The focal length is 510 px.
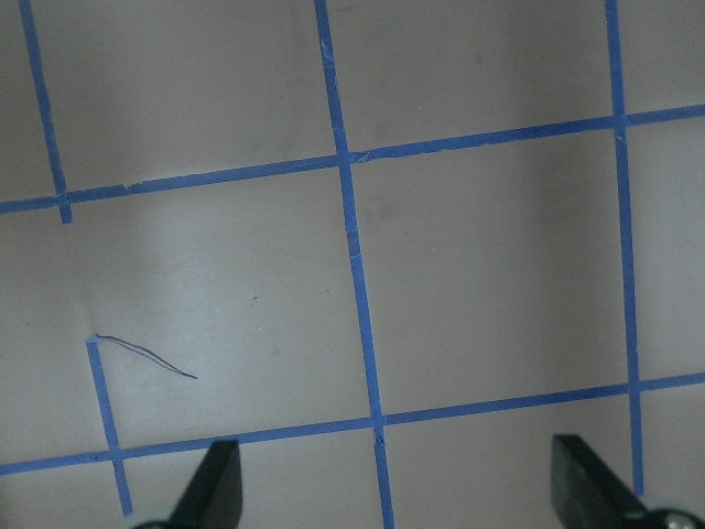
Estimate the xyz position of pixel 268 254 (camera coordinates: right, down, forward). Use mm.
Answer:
(-76, -9, 453)

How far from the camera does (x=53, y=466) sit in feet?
1.576

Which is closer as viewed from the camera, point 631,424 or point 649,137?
point 649,137

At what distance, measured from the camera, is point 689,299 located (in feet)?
1.512

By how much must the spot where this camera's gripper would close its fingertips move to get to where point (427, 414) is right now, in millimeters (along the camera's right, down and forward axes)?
(56, 82, 316)

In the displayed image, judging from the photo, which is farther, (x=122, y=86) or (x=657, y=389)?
(x=657, y=389)

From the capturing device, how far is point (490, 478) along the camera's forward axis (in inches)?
19.11

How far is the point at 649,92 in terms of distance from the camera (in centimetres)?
43.4

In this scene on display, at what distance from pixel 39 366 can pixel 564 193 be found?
1.628 feet

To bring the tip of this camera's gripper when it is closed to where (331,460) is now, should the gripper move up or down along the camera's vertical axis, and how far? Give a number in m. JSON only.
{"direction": "down", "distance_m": 0.126}

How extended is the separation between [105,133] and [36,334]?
19.2cm

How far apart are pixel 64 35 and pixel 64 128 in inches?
2.98

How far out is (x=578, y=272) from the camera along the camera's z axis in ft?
1.498

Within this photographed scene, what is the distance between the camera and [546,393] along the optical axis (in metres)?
0.473

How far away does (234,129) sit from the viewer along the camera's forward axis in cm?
43.7

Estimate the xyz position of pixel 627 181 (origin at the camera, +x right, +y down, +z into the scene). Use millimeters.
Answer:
(237, -72, 445)

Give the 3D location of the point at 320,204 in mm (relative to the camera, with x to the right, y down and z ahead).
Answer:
(-30, -52, 447)

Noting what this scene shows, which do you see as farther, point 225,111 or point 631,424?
point 631,424

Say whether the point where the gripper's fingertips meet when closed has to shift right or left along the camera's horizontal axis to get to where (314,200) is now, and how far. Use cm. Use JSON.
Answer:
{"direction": "left", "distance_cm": 4.7}

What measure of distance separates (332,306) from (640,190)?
289mm

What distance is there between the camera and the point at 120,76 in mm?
430

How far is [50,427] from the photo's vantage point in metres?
0.475

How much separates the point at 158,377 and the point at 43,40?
305 millimetres

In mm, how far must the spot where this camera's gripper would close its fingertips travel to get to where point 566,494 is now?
51

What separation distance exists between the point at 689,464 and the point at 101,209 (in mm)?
590
